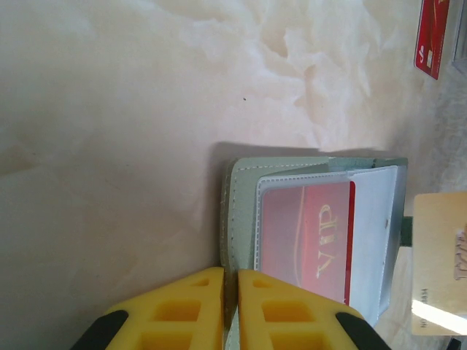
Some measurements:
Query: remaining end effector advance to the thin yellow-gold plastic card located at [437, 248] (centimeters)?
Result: Approx. 5.7 centimeters.
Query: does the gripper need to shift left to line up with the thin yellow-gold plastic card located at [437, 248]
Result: no
